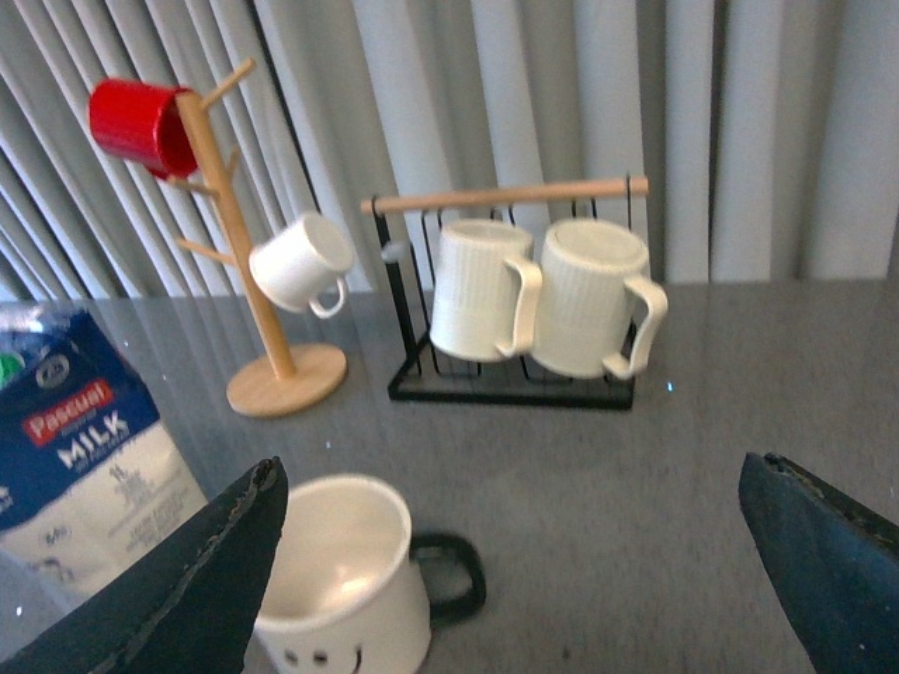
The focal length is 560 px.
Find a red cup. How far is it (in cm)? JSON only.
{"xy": [141, 125], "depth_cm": 46.2}
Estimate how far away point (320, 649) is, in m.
0.25
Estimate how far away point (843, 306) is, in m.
0.55
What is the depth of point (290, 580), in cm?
31.6
